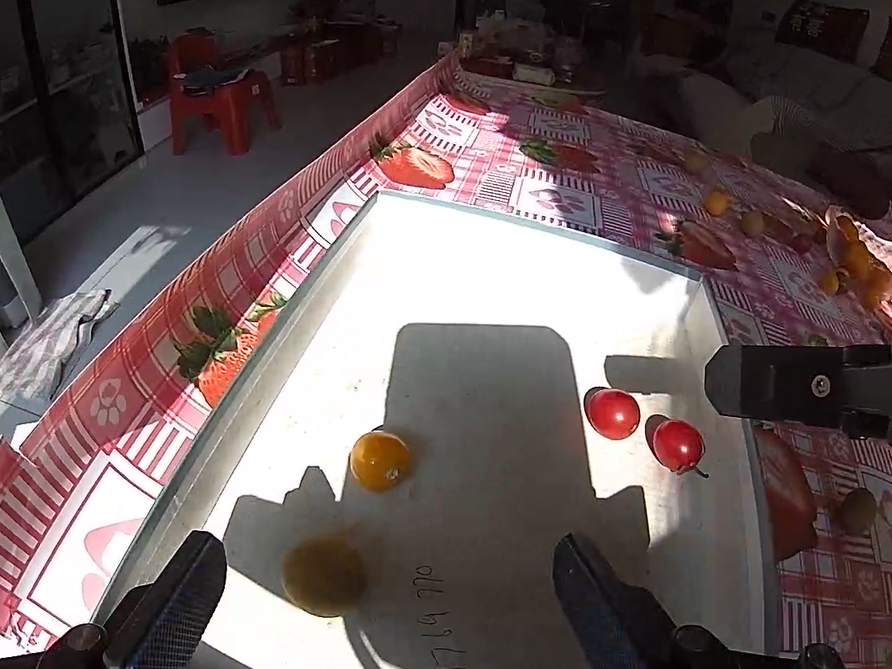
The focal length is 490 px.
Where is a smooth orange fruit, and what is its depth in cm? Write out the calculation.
Pixel: (381, 455)
Endpoints: (380, 430), (380, 491)
Size in pixels = 491 - 430 = 61 px
Physical size ≈ 2.2 cm
Depth = focal length × physical size / size in pixels = 490 × 2.2 / 61 = 17.7 cm
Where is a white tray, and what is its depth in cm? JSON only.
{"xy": [461, 329], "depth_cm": 24.4}
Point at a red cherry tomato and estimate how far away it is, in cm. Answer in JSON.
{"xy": [611, 411], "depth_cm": 19.1}
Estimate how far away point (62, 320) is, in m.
1.097
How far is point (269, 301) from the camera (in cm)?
24.1
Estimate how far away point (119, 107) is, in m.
1.509
